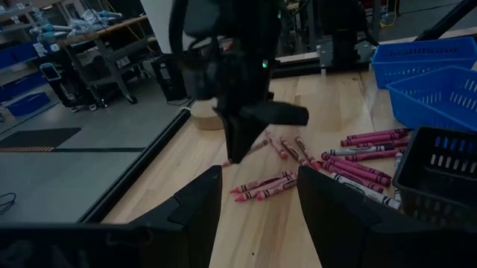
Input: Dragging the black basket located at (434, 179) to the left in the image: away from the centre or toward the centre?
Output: toward the centre
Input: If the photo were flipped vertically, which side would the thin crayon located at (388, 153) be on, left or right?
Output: right
